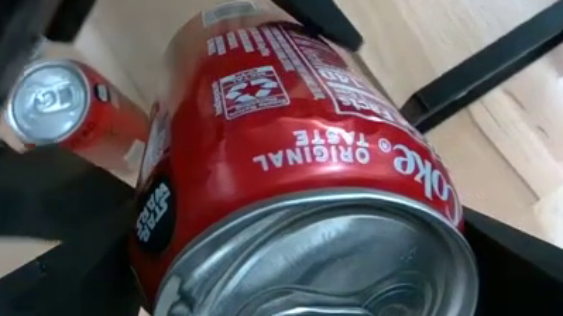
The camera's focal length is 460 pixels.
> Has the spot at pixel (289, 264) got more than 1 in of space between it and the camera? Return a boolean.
true
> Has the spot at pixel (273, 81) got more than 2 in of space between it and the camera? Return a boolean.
true
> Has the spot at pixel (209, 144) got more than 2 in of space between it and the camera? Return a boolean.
true
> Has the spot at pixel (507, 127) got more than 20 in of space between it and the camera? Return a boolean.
false
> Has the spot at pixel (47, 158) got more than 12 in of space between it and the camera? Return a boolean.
false
